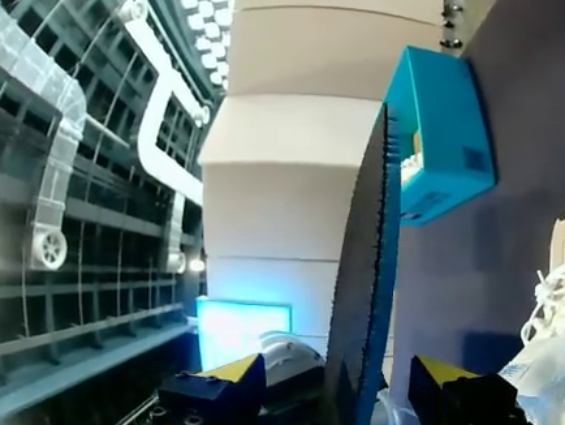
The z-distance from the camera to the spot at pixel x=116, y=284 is 16.6 ft.
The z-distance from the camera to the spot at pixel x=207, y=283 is 6.7 ft.
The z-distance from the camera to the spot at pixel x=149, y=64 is 15.2 ft.
